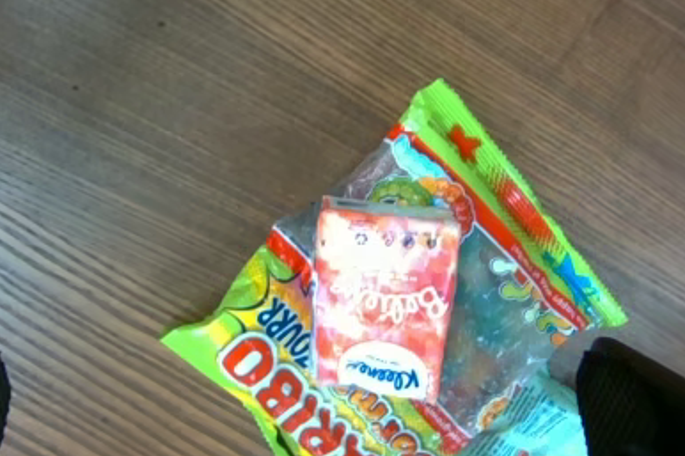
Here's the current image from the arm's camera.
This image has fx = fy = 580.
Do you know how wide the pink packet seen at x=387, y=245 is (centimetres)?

5.1 cm

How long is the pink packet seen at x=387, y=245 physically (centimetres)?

7.2 cm

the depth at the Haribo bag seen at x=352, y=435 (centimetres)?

24.9 cm

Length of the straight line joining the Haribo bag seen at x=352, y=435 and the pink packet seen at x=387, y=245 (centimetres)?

9.8 cm

